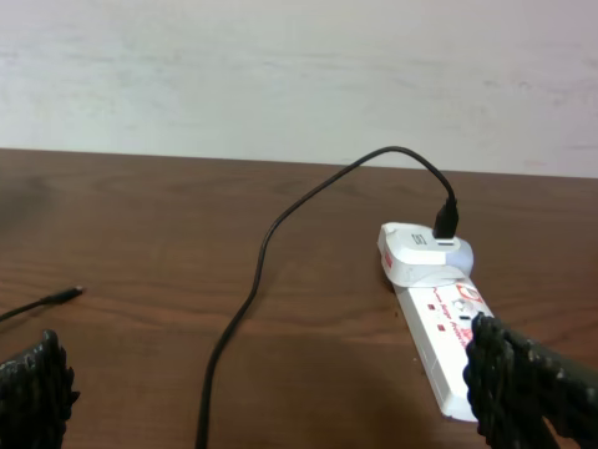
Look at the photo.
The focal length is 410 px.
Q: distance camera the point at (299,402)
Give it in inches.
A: 10.7 inches.
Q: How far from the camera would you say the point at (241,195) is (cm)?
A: 51.8 centimetres.
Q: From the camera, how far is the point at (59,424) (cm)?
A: 8.5 centimetres.
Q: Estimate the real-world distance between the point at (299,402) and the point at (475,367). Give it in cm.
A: 19.7 centimetres.
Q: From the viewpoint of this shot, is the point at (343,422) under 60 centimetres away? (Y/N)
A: Y.
